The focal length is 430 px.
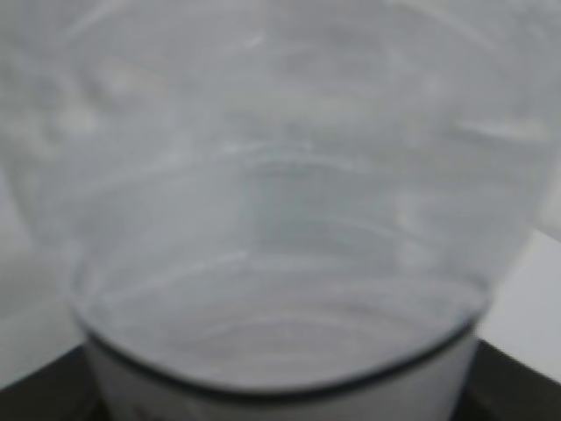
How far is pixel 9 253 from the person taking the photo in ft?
0.966

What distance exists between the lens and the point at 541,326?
0.994 ft

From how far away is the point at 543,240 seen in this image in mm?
386

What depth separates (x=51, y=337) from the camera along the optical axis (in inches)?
9.79

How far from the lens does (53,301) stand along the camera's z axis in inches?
10.58

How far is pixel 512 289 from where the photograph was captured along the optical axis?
329 millimetres

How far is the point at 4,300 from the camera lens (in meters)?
0.265

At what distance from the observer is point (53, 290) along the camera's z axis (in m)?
0.275
